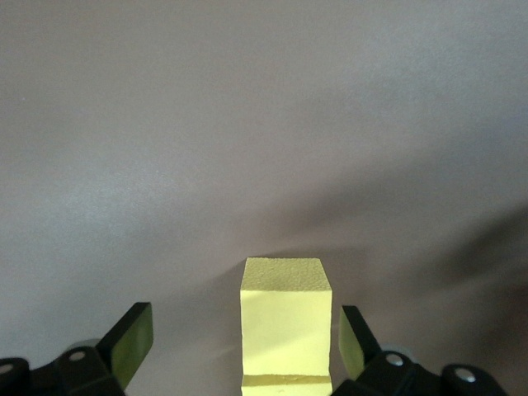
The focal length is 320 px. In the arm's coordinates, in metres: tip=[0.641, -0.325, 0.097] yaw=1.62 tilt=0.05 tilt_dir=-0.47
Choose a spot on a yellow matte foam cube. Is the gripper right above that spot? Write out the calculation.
Yellow matte foam cube: pixel (285, 292)
Where the gripper would land: (253, 285)
Offset right in the picture: about 0.021 m
Offset up in the picture: about -0.003 m
Picture right, in the arm's axes = (cos(yaw), sin(yaw)) = (cos(1.62), sin(1.62)) = (-0.049, 0.999)
Picture up, in the arm's axes = (-sin(yaw), cos(yaw)) = (-0.999, -0.049)
Move = offset right * picture right + offset up * picture up = 0.021 * (-0.049, 0.999) + (-0.003) * (-0.999, -0.049) = (0.002, 0.021) m
New position = tip + move = (0.641, -0.325) + (0.002, 0.021) = (0.643, -0.304) m
Length of the move = sqrt(0.002^2 + 0.021^2) = 0.021 m
Lined up (within 0.02 m)? 0.021 >= 0.02, so no
